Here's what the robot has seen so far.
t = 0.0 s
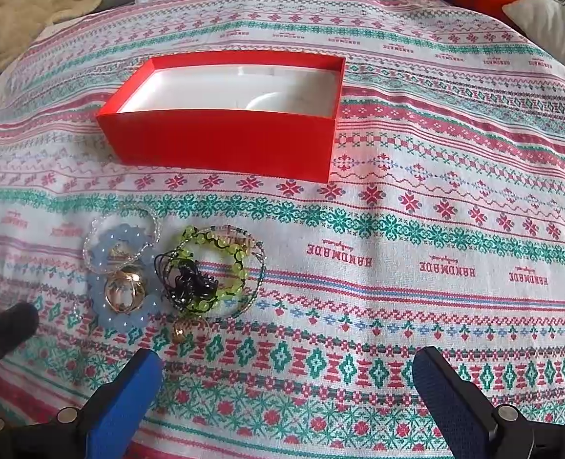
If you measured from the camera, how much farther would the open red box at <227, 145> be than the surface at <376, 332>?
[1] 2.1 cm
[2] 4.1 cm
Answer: 2
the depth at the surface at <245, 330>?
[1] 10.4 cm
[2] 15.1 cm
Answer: 2
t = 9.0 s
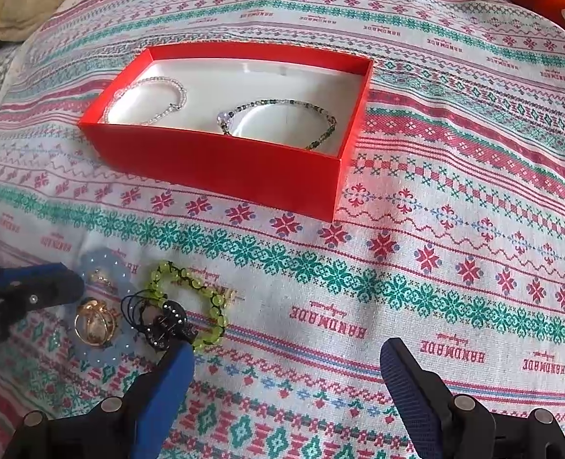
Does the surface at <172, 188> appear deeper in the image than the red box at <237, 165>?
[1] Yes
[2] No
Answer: 1
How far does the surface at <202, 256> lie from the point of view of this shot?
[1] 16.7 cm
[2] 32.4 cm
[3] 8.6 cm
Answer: 1
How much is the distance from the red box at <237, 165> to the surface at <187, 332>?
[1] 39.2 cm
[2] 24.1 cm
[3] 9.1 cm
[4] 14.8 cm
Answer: 3
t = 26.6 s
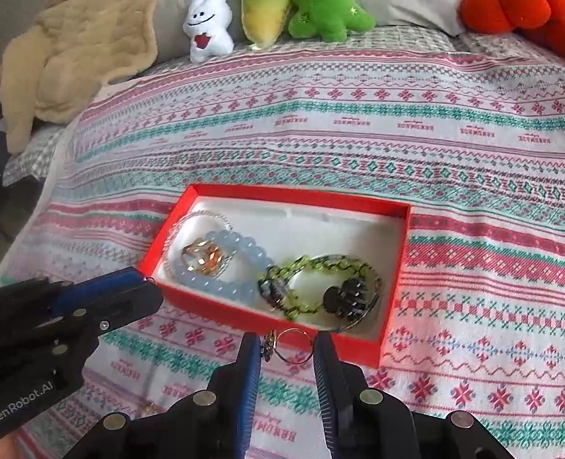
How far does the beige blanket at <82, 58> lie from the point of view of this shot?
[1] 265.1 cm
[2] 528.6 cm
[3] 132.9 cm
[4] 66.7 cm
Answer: 4
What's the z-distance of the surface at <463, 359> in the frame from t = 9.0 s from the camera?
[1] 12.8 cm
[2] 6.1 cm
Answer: 1
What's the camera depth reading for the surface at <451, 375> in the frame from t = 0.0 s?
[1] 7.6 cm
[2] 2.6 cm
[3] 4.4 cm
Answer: 1
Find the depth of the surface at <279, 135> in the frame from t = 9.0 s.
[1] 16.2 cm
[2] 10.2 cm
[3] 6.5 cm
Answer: 1
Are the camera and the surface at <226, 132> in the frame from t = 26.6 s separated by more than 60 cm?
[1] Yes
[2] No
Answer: 2
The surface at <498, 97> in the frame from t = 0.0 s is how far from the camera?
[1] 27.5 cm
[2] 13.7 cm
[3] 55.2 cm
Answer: 1
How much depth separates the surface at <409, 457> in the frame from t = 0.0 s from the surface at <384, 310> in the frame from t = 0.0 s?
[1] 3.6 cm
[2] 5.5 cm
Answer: 2
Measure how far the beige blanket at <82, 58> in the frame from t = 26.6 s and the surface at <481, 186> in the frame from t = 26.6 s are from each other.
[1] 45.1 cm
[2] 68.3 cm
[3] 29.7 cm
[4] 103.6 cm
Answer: 4
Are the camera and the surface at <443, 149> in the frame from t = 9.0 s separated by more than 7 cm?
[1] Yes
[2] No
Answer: 1
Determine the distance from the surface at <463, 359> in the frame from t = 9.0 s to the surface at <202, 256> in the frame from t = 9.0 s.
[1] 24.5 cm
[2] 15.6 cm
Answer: 2
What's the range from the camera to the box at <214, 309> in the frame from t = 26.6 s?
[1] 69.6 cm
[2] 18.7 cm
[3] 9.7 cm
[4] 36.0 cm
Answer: 2
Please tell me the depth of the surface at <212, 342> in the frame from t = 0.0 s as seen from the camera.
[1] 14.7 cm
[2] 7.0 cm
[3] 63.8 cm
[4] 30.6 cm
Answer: 1
